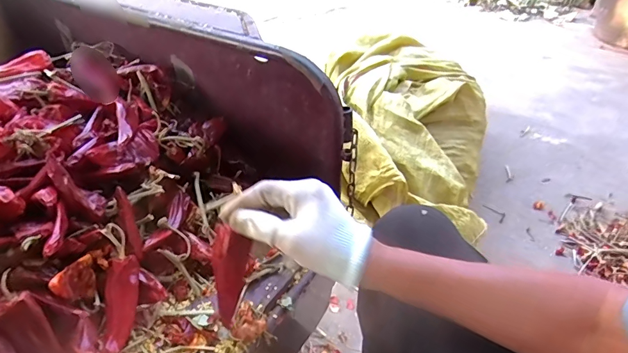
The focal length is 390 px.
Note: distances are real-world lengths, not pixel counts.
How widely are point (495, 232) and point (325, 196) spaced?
0.877 m

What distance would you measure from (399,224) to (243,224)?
198 millimetres

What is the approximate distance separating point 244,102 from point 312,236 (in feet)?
0.917

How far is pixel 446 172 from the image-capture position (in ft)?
3.143

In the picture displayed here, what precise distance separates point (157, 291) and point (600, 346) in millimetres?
401

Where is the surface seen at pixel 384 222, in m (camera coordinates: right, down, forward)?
(0.082, 0.054, 0.456)

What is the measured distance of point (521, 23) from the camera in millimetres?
2196

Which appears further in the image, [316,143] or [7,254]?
[316,143]

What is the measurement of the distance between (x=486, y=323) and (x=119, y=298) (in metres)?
0.347

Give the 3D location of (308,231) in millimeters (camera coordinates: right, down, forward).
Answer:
(-5, 46, 331)

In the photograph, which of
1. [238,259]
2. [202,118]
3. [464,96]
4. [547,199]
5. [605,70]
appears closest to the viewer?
[238,259]

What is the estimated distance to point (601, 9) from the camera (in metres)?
1.925

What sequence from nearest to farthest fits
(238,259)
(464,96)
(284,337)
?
1. (238,259)
2. (284,337)
3. (464,96)

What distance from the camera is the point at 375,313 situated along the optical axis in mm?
483

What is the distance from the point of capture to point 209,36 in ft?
1.585

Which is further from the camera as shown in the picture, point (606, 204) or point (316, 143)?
point (606, 204)

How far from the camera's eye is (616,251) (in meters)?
0.985

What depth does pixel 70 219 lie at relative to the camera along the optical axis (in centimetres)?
41.5

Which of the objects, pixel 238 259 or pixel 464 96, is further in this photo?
pixel 464 96

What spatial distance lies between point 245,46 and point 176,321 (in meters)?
0.314

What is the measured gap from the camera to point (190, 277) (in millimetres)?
453

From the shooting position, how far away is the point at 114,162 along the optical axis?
0.461 m

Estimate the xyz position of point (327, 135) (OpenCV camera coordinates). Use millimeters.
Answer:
(16, -50, 475)
